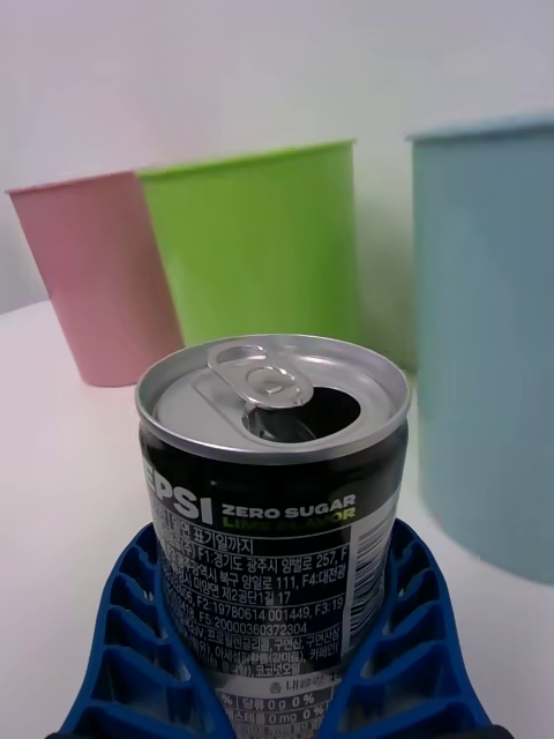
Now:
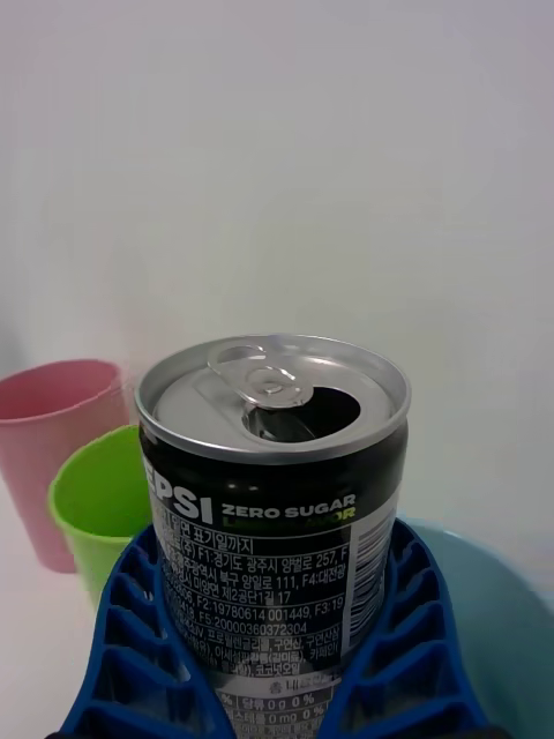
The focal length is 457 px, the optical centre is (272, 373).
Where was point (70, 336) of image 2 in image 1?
[91, 171]
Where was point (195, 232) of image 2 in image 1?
out of view
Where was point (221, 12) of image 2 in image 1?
out of view
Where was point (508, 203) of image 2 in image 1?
out of view
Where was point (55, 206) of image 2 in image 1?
out of view
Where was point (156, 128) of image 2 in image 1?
out of view
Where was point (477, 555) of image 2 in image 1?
out of view
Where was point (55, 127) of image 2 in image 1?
out of view
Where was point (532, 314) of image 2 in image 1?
out of view
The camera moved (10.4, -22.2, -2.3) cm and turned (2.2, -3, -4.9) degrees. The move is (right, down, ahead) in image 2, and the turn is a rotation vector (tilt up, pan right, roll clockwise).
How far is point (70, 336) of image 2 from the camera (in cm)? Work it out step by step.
Match in image 1: (91, 171)
Lens distortion: small
Without the rotation = (91, 171) rotated by (-2.2, 3, 4.9) degrees = (137, 182)
Disparity in y = 182 - 336 = -154 px
Pixels from centre = 182 - 373 = -191 px
Depth = (focal length · move down - pixels from centre · move ahead) / disparity = (457 · (-22.2) - (-191) · (-2.3)) / (-154) = (-10145.4 - 439.3) / (-154) = -10584.7 / (-154) = 68.7 cm
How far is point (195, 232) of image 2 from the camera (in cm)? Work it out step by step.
Match in image 1: out of view, so can't triangulate
Estimated depth ≈ 41.2 cm
